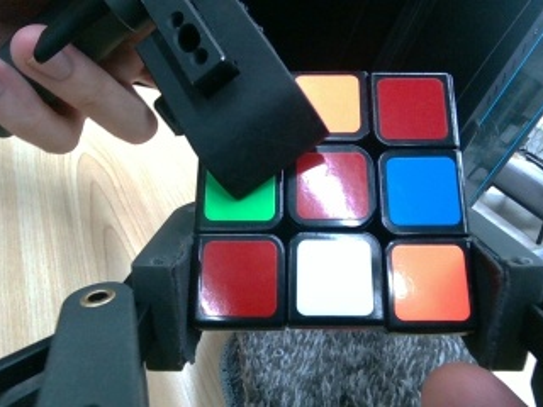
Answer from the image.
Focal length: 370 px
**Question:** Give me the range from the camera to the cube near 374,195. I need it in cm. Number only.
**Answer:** 8.0

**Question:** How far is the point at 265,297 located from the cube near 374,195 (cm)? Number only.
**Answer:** 3.2

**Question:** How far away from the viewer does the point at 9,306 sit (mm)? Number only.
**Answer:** 175

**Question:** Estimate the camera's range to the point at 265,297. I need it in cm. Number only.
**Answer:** 7.5

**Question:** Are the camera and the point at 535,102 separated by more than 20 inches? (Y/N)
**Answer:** Y

